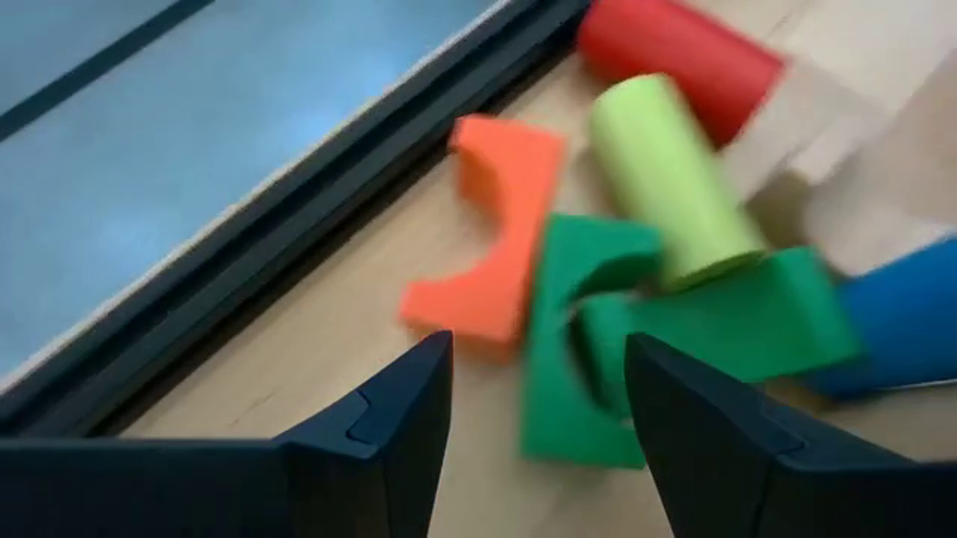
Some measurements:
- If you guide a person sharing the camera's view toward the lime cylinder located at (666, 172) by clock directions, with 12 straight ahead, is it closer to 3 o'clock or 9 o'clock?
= 3 o'clock
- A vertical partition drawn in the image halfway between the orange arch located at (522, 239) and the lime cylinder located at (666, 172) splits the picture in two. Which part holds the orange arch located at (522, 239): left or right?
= left
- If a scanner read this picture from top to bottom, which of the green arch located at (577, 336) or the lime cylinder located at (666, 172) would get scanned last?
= the green arch
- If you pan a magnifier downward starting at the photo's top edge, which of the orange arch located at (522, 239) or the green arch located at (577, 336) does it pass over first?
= the orange arch
